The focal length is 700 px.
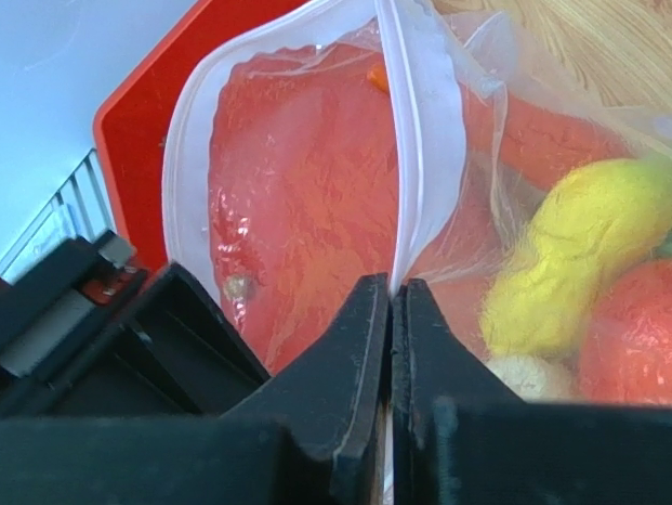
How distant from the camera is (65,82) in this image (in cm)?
72.2

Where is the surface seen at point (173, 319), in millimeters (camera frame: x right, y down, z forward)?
(-45, 19, 203)

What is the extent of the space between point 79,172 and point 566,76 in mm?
573

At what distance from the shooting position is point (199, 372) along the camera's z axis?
20.3 centimetres

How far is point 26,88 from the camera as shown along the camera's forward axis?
0.709 m

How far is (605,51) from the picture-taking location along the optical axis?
0.440 m

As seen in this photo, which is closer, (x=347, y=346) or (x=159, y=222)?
(x=347, y=346)

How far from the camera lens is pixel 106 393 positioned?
183mm

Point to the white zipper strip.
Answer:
[420, 131]

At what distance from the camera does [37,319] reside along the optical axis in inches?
6.92

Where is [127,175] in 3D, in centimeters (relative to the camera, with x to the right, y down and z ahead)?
(-18.7, -7.1, 64.2)

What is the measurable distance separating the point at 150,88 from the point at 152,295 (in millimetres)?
490

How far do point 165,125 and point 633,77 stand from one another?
0.437 metres

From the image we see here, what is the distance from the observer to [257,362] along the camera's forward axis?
214 mm

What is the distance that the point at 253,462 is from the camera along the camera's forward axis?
3.7 centimetres

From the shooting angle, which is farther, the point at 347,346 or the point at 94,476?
the point at 347,346

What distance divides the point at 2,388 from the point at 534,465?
161mm

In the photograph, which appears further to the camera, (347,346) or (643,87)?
(643,87)
